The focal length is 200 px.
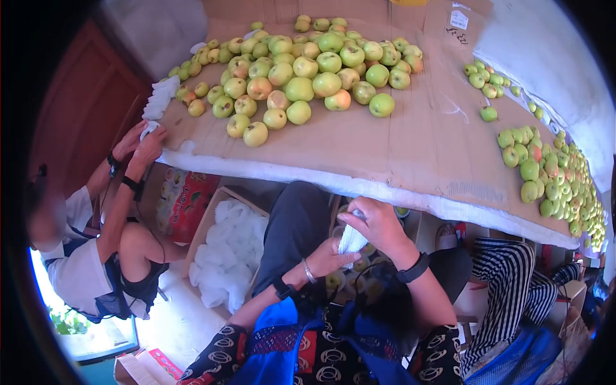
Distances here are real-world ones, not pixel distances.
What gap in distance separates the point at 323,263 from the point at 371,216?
12.6 centimetres

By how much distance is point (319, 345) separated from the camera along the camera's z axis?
0.785ft

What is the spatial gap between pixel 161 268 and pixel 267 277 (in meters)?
0.535

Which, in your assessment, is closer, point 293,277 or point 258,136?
point 293,277

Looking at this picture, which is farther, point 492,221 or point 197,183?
point 197,183

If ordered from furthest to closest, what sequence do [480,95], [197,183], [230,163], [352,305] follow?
[197,183] → [480,95] → [230,163] → [352,305]

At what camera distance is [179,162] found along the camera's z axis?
1.523 ft

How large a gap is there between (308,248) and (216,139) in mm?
386

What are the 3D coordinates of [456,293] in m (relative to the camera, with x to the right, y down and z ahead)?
(0.334, 0.244, 0.382)

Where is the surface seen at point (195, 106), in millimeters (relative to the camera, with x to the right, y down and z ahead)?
(-416, -291, 468)

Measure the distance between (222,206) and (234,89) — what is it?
38.7cm

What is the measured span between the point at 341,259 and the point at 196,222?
72.1cm

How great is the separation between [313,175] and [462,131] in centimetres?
45.8

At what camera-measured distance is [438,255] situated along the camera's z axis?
443 mm

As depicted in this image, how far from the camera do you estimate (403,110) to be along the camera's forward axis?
47.7 centimetres

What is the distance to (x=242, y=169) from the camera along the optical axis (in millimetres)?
445

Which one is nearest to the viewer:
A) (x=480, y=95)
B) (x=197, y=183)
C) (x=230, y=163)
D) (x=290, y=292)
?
(x=290, y=292)

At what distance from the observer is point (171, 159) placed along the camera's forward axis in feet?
1.531

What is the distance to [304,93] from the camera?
1.374 feet

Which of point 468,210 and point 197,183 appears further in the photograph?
point 197,183

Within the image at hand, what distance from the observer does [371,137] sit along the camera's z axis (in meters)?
0.453

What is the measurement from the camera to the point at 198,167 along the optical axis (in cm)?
46.0

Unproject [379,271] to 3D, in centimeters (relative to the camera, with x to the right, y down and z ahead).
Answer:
(9.7, 13.1, 33.3)
